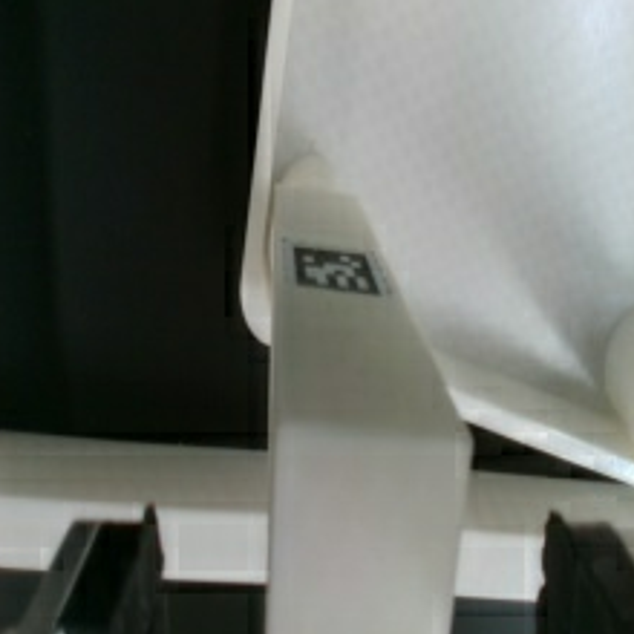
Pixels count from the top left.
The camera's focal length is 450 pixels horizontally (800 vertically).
How far is the point at (537, 286) from where the picture was taken? Tell me briefly.
Its depth is about 21.3 centimeters.

What's the depth to the point at (474, 269)? Tell me briefly.
21.0 centimeters from the camera.

What's the distance to the point at (50, 131) from the camera position? Tell me briefly.
I'd say 19.0 centimeters.

